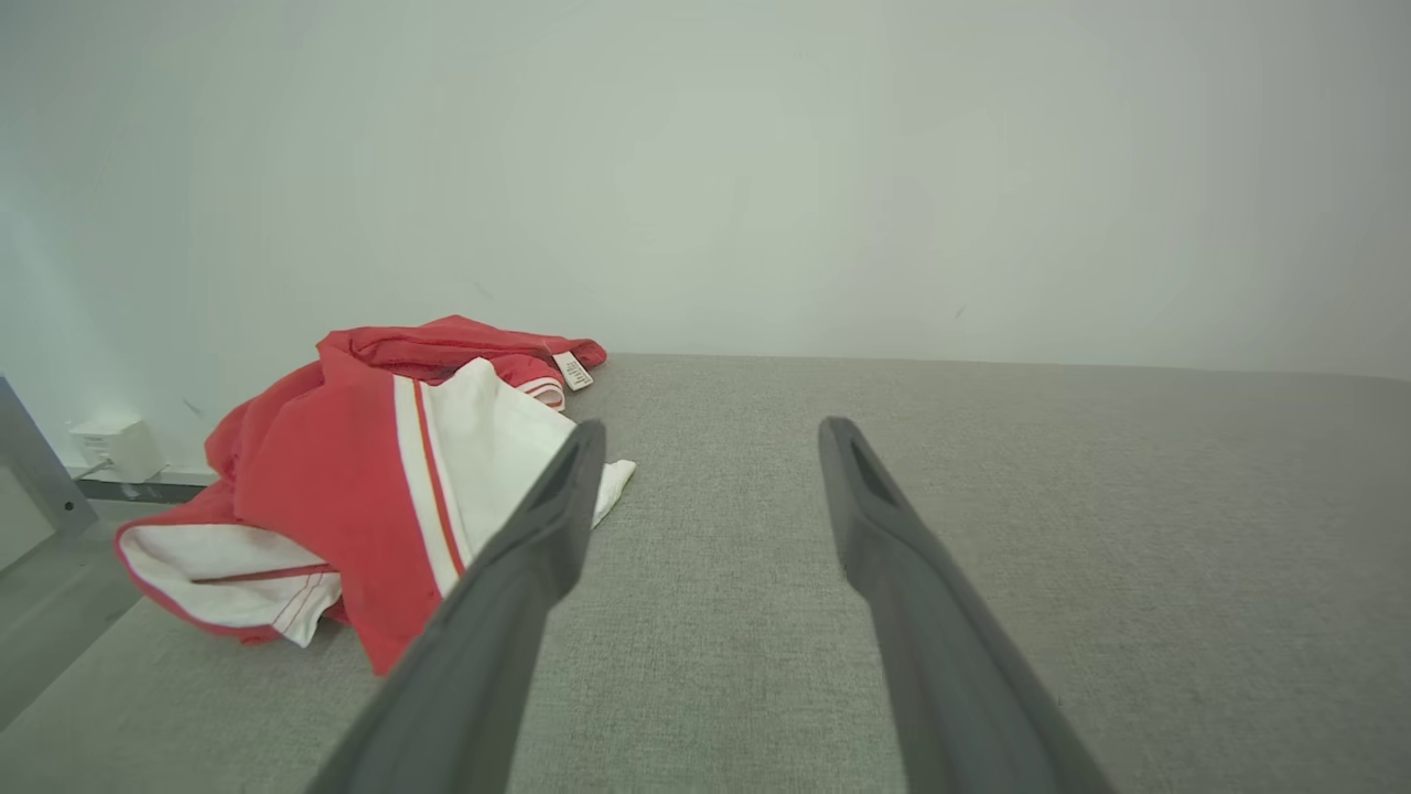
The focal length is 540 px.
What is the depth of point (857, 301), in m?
0.629
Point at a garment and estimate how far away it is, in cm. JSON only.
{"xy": [379, 461], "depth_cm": 22.6}
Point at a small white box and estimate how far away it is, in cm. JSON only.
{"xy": [115, 439], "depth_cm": 70.7}
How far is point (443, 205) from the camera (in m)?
0.591
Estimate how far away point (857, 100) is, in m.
0.535
